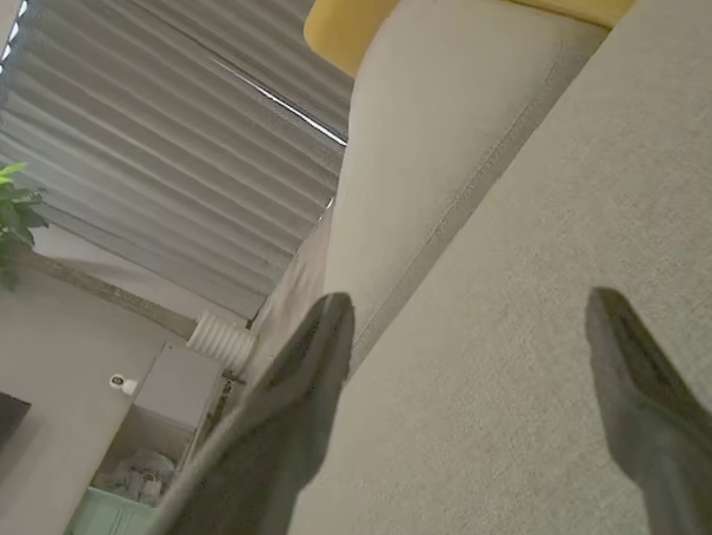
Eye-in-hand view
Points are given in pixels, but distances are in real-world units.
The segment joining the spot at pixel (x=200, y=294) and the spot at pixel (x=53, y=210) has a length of 3 feet.
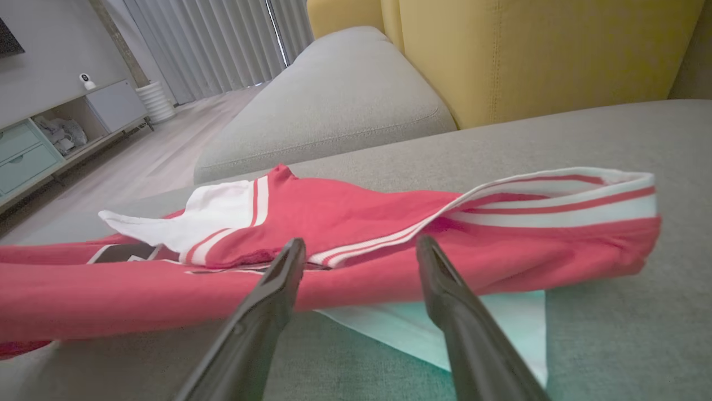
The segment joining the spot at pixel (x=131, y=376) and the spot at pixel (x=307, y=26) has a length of 12 feet.
